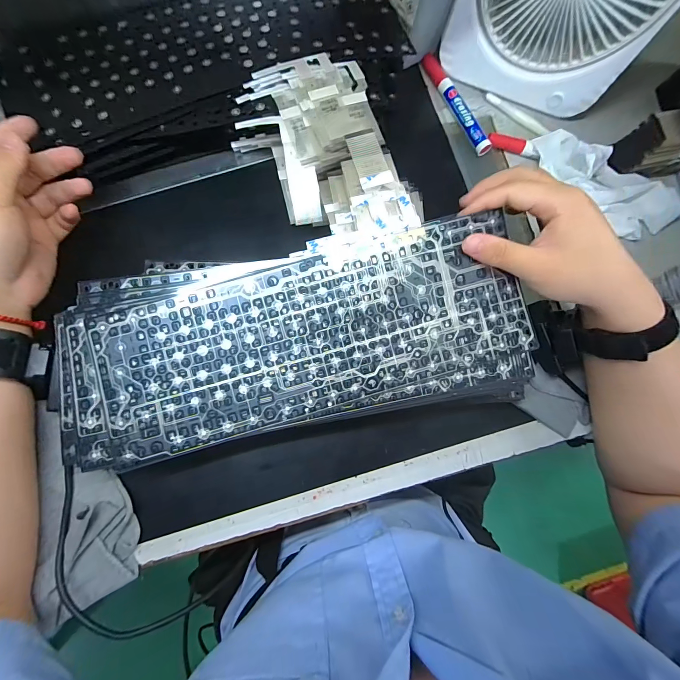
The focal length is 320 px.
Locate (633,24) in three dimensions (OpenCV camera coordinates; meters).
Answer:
(0.277, -0.298, 0.304)

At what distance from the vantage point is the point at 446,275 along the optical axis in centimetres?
26.4

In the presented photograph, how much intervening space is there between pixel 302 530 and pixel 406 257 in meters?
0.361

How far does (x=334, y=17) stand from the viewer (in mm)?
328

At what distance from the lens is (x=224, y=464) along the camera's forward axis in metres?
0.304

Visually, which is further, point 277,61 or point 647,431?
point 277,61

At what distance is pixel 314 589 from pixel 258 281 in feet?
0.840

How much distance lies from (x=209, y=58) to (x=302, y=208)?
0.170 meters

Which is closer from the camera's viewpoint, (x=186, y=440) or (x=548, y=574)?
(x=186, y=440)

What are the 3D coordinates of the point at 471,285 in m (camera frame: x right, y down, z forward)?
(0.109, -0.046, 0.267)

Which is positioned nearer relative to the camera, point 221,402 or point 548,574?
point 221,402

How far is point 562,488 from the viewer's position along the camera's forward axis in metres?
1.145

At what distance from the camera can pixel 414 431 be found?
31.6 centimetres

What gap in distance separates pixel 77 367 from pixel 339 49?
373 mm

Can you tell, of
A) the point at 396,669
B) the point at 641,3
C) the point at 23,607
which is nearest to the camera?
the point at 396,669

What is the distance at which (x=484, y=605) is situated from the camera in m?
0.237

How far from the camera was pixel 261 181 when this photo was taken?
1.130 ft

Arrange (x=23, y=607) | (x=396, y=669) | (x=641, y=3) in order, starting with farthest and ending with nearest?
(x=641, y=3), (x=23, y=607), (x=396, y=669)

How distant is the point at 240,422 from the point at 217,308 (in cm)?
9.3

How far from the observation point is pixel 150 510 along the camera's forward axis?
0.944 ft

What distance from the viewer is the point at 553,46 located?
33.9 cm

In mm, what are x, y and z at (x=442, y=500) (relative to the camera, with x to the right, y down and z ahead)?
(148, 233, 467)

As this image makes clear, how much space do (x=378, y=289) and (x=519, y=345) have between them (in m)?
0.127
